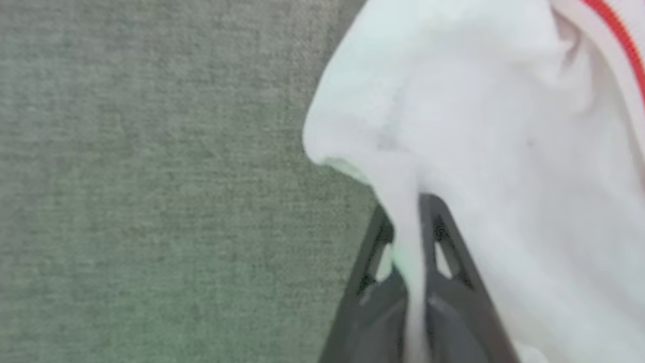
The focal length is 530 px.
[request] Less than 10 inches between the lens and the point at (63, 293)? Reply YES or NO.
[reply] YES
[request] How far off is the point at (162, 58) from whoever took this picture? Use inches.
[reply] roughly 4.4 inches
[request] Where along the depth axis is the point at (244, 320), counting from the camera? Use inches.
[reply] roughly 4.9 inches
